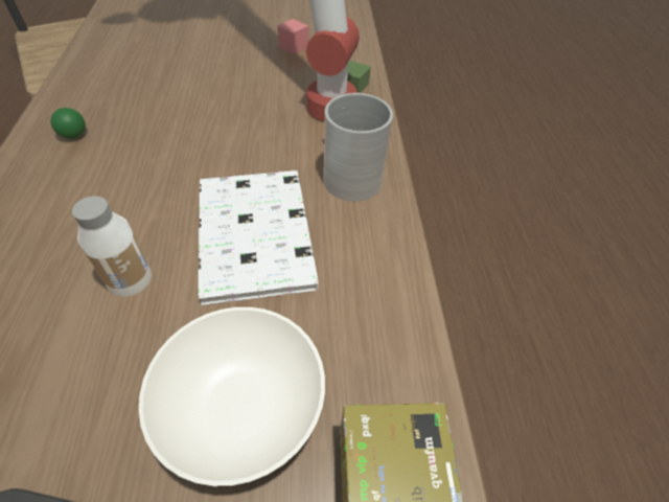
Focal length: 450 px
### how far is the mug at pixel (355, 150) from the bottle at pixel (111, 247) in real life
0.278 m

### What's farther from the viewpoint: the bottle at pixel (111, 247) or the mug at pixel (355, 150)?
The mug

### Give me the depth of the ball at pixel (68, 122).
0.610 m

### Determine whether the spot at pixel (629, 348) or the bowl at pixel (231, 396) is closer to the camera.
The bowl at pixel (231, 396)

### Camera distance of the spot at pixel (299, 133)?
0.667 m

